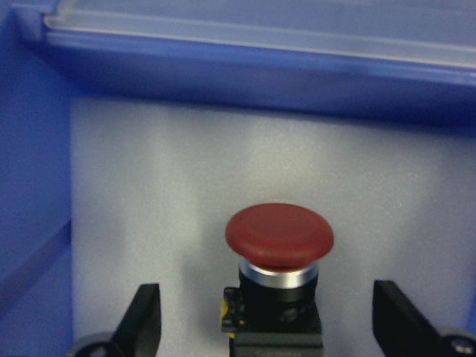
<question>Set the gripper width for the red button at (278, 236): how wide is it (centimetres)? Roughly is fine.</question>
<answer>4</answer>
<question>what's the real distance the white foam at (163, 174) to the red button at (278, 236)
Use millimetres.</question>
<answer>54</answer>
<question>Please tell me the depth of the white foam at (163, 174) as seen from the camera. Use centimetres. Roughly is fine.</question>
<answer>16</answer>
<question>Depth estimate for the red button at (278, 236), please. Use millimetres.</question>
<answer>142</answer>
